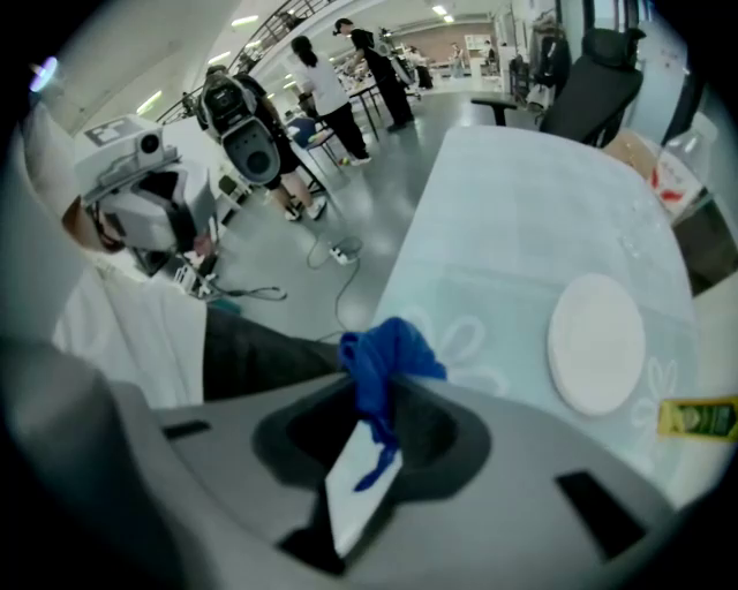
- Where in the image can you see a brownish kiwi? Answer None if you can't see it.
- None
- Is the cloth at 386,352 less than 90mm out from the lens? Answer None if you can't see it.
- Nope.
